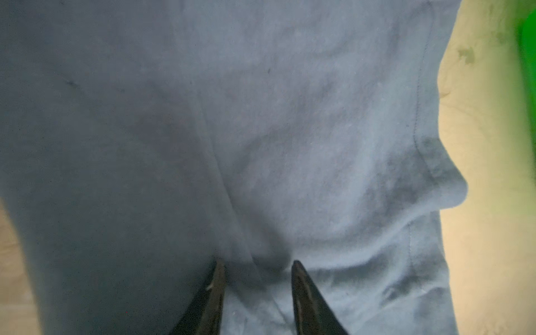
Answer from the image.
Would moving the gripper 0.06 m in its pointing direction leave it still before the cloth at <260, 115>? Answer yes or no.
no

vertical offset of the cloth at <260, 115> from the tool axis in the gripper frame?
up: 0.064 m

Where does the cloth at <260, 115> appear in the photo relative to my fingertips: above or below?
above

